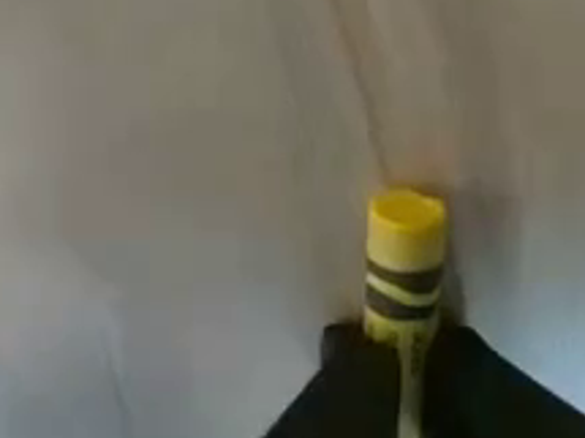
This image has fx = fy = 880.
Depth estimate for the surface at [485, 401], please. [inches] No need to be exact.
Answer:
3 in
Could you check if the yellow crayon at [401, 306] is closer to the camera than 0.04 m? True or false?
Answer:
false
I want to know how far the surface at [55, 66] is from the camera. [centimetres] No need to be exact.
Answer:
9 cm
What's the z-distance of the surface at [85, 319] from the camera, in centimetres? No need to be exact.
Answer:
11 cm
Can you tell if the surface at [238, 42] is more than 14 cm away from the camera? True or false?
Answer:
false
